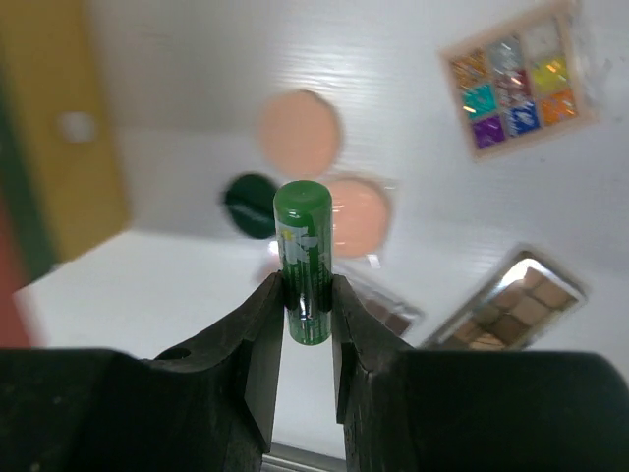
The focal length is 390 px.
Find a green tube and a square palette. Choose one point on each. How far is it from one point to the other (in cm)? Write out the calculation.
Green tube: at (302, 204), depth ≈ 11.7 cm
Square palette: at (516, 88), depth ≈ 22.3 cm
Gap in the image plane ≈ 14.1 cm
Depth gap = 22.3 - 11.7 = 10.6 cm
Distance = √(gap in the image plane² + depth gap²) = √(14.1² + 10.6²) = 17.6 cm
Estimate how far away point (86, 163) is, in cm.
28.4
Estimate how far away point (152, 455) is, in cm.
4.7
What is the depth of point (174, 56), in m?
0.273
